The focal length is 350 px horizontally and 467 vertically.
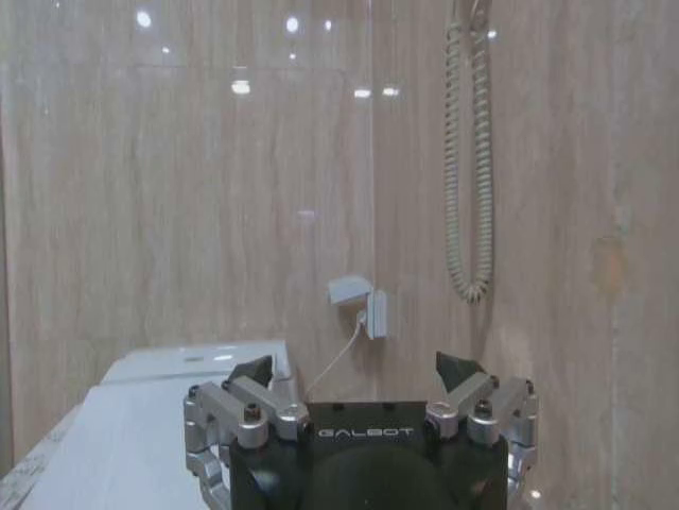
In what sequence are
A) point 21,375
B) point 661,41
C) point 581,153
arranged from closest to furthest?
point 661,41
point 581,153
point 21,375

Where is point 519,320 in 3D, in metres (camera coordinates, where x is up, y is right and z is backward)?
(-0.040, 0.157, -0.309)

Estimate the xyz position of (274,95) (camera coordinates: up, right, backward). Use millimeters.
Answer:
(355, -203, -979)

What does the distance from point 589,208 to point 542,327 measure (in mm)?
82

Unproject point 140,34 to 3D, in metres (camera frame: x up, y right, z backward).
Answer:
(0.469, -0.566, -0.938)

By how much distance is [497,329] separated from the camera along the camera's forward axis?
13.59 inches

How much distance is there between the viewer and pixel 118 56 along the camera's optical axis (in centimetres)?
92.6

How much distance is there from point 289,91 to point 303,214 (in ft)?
0.879

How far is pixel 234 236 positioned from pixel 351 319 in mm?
369

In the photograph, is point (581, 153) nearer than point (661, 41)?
No

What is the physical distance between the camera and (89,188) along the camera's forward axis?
2.942 ft

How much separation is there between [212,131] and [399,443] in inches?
38.67

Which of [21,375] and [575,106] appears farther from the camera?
[21,375]

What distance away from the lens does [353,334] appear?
3.155 feet

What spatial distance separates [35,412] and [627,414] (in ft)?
3.819

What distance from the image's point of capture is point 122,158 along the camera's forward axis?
91.4 cm

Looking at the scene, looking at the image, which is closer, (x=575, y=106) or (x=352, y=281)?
(x=575, y=106)

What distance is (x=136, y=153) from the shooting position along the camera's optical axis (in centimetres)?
92.1

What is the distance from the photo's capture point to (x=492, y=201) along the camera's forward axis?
0.350m

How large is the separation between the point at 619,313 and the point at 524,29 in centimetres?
19.9

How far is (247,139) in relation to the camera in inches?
38.13

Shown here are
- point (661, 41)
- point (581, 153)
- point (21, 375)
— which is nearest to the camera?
point (661, 41)

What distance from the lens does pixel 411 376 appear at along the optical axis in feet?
2.118
